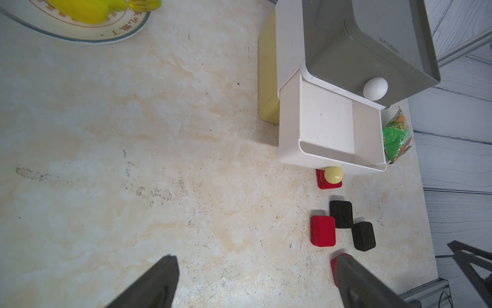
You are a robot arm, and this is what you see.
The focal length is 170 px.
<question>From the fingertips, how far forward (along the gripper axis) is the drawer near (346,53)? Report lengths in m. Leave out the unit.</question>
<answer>0.171</answer>
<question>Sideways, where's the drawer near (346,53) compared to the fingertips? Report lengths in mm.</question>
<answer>right 110</answer>
